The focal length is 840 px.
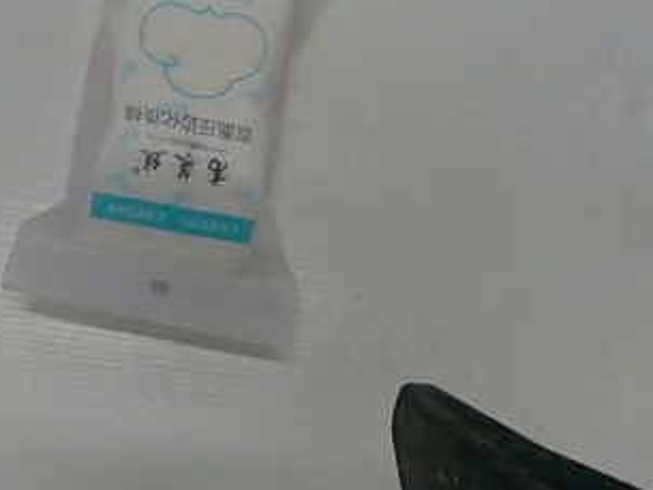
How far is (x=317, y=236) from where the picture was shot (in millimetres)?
355

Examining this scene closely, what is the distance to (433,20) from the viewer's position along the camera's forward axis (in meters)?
0.38

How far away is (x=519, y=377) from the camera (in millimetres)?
362

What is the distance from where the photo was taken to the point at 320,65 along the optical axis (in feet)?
1.21

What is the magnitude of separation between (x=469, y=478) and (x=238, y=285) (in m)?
0.21

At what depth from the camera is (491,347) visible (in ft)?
1.19

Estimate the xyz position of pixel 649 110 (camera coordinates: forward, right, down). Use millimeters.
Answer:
(397, 139, -58)

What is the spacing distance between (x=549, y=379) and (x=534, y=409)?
1.4cm

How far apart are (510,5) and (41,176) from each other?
217 millimetres

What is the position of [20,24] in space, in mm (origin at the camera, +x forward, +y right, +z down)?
(342, -128, -93)

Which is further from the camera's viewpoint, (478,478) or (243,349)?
(243,349)

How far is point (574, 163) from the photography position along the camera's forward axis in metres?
0.38

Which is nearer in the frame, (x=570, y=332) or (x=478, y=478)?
(x=478, y=478)

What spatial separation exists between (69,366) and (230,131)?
0.11 metres

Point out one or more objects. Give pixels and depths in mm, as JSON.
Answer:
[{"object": "packet", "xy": [183, 116], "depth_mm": 306}]

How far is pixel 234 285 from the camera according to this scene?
32.2cm

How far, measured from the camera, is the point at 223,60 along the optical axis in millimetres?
314

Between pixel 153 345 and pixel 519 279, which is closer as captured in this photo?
pixel 153 345
